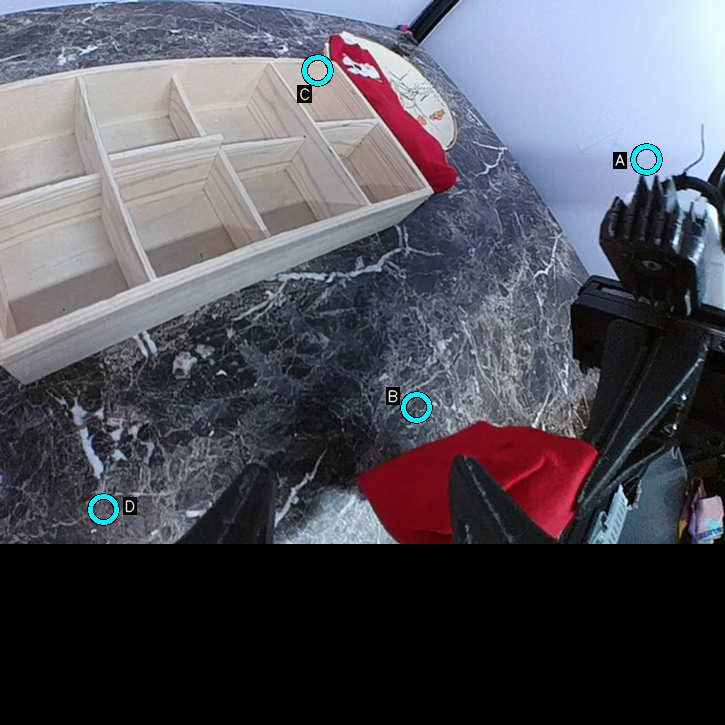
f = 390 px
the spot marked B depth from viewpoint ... 27.2cm.
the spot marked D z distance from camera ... 13.9cm.
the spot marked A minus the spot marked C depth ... 19.5cm.
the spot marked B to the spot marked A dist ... 59.5cm.
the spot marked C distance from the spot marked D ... 36.2cm.
